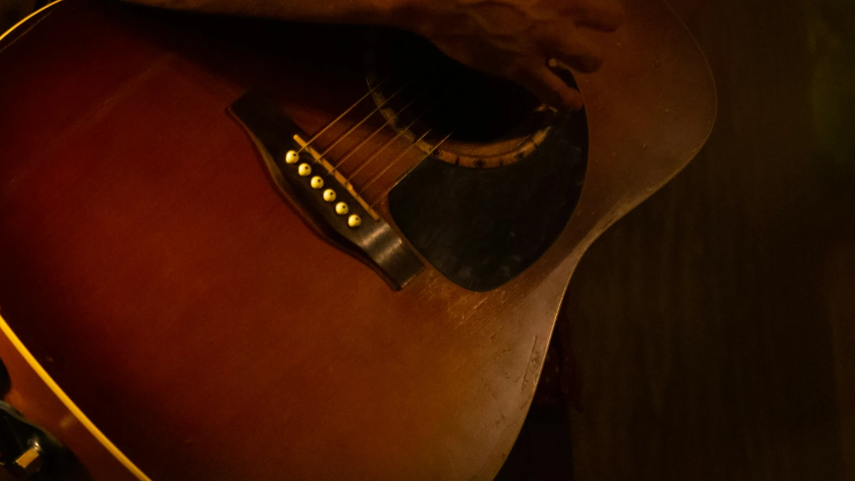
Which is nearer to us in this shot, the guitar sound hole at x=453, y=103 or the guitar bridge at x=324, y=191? the guitar bridge
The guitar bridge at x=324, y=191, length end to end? 14.7 centimeters
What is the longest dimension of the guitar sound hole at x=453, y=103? 12.8 centimeters
